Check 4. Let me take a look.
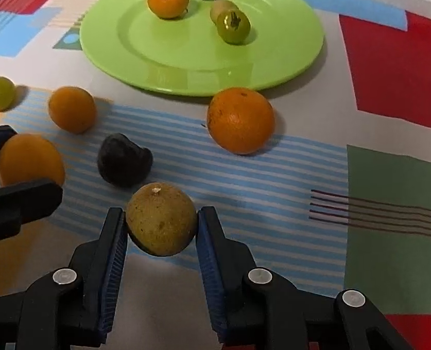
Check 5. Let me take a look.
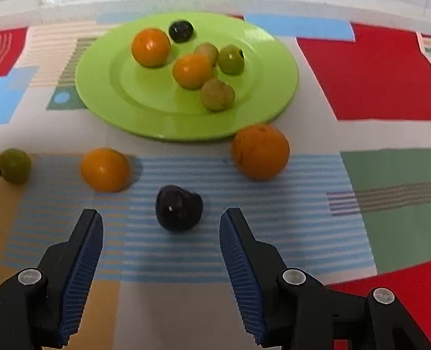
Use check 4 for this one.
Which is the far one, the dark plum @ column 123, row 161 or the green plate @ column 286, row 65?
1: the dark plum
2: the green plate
2: the green plate
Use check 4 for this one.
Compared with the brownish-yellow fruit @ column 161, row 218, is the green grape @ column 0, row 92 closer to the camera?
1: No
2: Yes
1: No
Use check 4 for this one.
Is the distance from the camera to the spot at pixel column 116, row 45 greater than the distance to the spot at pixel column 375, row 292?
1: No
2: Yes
2: Yes
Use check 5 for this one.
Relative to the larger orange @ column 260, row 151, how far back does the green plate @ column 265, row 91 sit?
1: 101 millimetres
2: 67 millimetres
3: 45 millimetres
2: 67 millimetres
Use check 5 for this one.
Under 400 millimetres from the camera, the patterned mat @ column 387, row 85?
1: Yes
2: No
1: Yes
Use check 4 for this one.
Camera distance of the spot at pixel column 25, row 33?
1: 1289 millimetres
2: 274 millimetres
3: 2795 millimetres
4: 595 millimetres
2: 274 millimetres
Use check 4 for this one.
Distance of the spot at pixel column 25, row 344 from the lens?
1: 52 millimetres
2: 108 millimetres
1: 52 millimetres
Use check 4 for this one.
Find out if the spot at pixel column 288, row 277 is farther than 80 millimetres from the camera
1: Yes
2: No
1: Yes
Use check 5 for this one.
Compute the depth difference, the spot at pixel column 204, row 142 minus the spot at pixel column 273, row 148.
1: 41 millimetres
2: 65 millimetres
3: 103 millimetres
1: 41 millimetres
